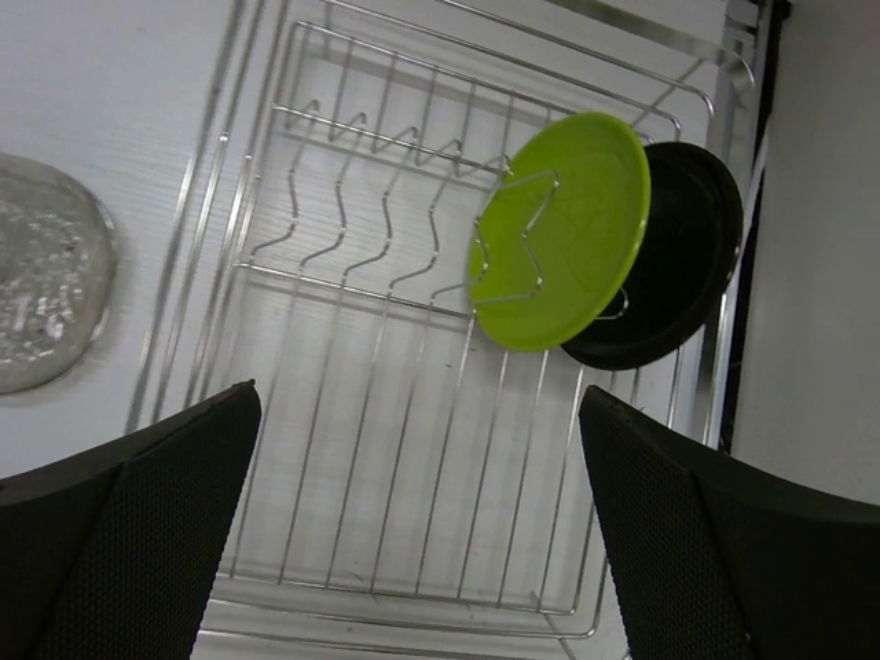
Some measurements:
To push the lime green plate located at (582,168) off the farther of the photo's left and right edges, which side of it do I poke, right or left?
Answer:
right
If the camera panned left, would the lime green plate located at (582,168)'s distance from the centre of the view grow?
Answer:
yes
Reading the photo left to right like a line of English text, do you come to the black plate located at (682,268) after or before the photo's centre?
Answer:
after
